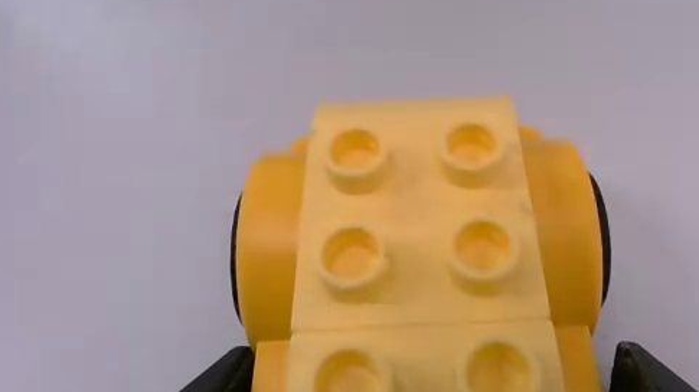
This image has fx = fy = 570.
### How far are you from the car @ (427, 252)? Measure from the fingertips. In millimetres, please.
33 millimetres.

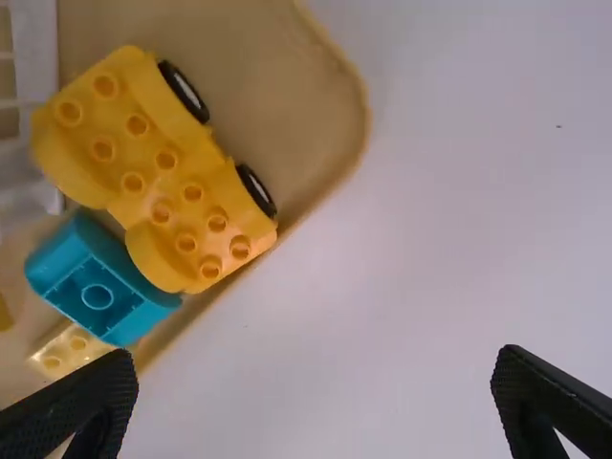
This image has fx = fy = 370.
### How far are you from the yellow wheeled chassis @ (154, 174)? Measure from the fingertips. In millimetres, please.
101 millimetres.

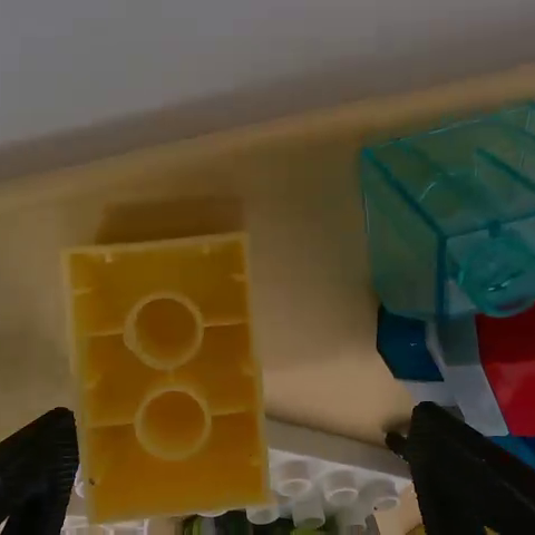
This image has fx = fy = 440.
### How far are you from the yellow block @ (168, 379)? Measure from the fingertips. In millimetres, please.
26 millimetres.

